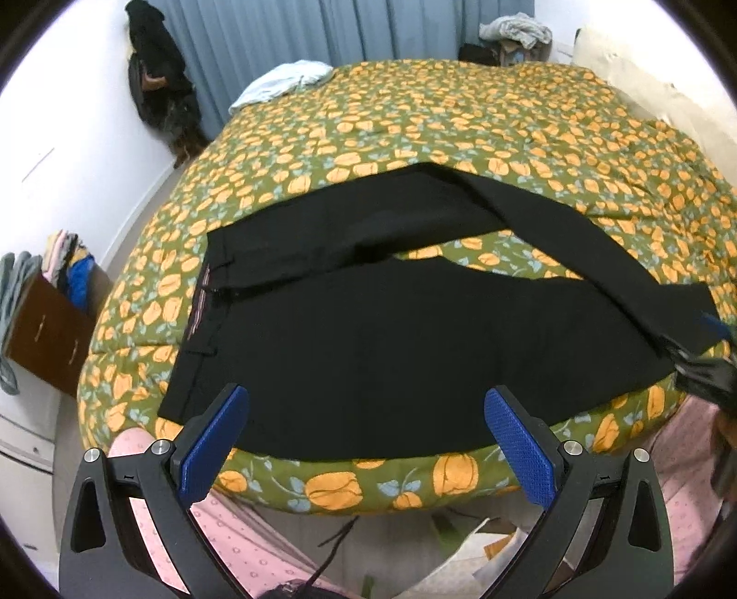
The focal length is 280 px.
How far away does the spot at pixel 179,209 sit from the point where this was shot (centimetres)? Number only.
57.3
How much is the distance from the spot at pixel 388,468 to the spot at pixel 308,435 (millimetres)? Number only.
84
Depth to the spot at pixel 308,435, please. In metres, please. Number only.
0.255
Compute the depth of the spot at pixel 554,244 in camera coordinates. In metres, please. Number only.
0.362
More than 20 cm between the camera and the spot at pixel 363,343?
yes
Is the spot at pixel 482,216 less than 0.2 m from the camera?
no
